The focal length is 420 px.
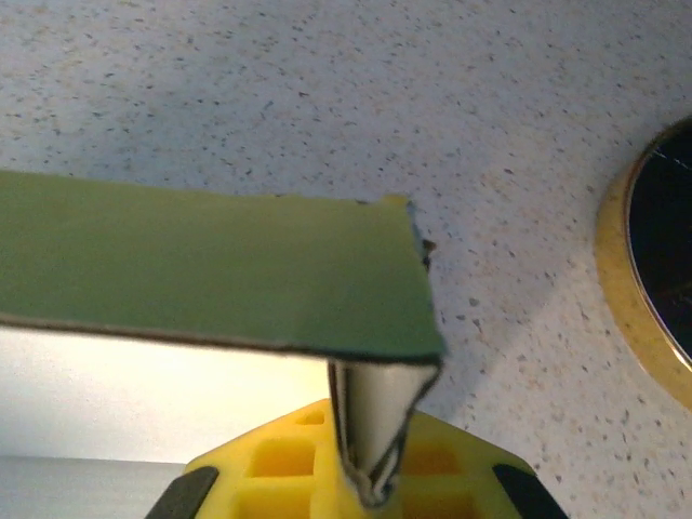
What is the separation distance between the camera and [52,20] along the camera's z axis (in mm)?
232

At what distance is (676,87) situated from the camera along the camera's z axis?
0.742 feet

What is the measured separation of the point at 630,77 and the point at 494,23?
80 millimetres

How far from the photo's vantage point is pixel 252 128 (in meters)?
0.209

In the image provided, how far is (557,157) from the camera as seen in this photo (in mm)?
208

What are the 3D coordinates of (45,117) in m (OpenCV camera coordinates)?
(-0.151, -0.073, 0.209)

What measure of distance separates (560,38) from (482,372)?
0.641 ft

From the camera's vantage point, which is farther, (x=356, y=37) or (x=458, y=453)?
(x=356, y=37)

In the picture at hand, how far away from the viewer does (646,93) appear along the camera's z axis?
0.224 meters

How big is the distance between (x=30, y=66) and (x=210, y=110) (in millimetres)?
101

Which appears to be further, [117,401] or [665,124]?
[665,124]

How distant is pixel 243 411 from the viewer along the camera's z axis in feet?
0.490

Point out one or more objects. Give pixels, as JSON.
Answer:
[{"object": "greenish wall", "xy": [217, 269]}]

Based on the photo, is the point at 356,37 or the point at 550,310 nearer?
the point at 550,310

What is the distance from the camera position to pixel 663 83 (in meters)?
0.227

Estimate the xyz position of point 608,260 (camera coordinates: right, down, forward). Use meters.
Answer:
(0.112, -0.002, 0.180)

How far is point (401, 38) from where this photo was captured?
0.234 meters

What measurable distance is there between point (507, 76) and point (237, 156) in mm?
149
